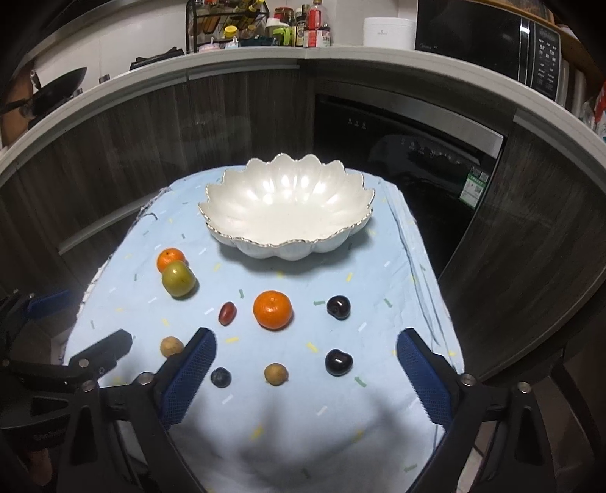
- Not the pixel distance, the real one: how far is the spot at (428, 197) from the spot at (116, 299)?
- About 66.5 cm apart.
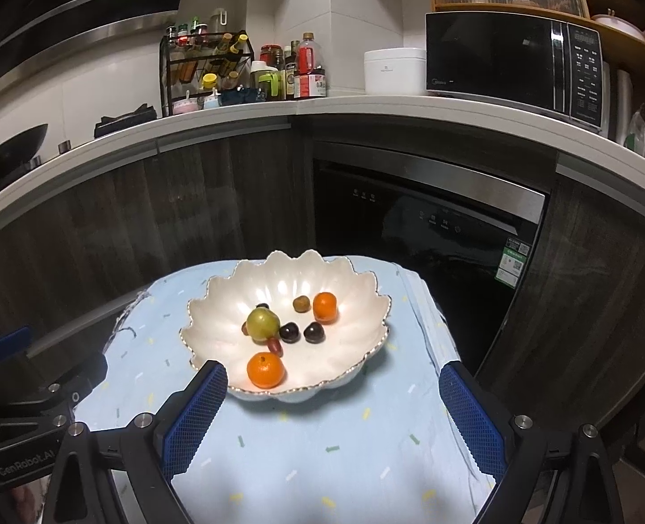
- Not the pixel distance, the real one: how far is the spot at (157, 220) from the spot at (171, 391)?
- About 42.7 cm apart.
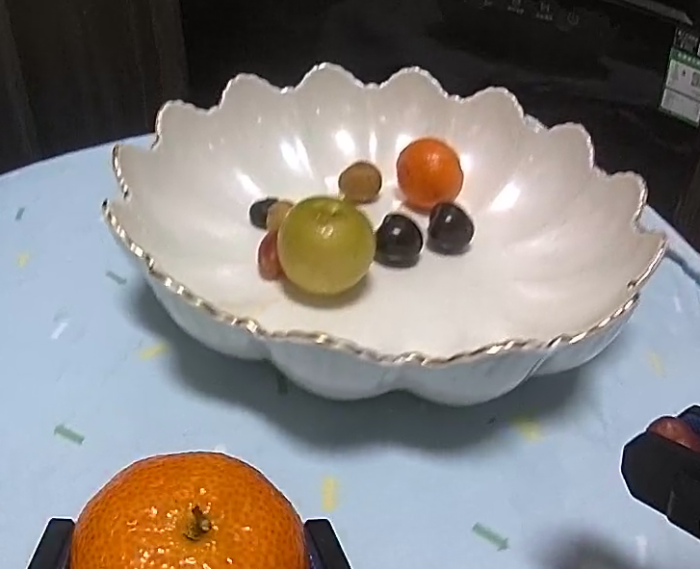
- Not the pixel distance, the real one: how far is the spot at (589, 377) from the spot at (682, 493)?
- About 16.2 cm apart.
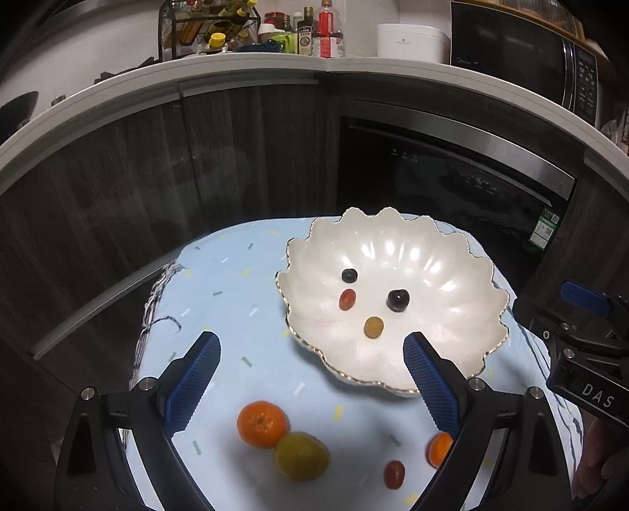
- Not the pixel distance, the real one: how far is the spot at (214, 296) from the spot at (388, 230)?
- About 27.8 cm apart.
